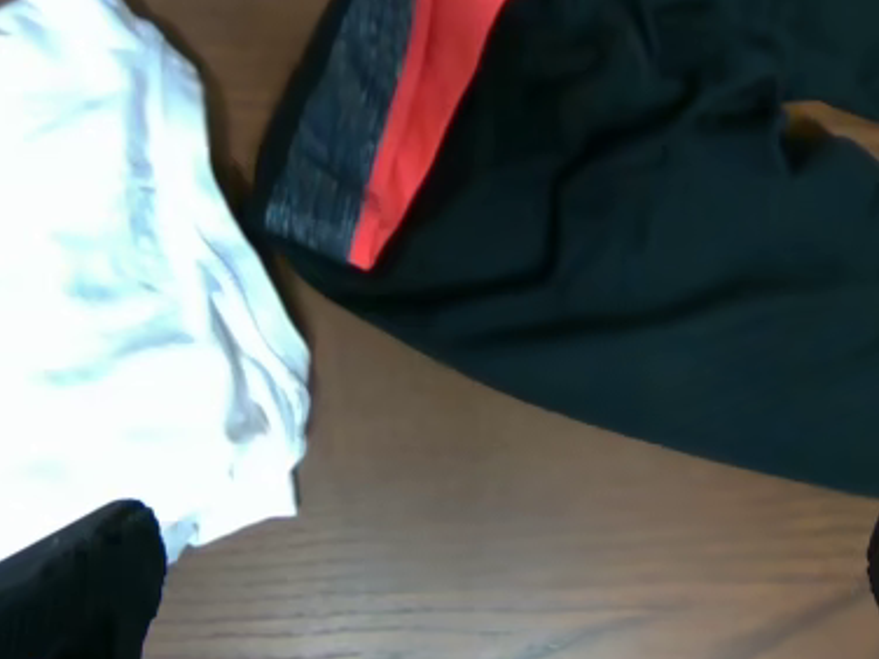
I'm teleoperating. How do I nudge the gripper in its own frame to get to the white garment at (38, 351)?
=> Left 163 millimeters, then down 66 millimeters, then forward 146 millimeters
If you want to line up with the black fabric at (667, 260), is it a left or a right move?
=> Right
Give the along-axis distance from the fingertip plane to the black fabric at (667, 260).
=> 257 millimeters
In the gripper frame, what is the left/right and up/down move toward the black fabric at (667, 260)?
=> Right 70 millimeters, then down 84 millimeters
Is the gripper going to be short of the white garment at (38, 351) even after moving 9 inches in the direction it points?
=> No
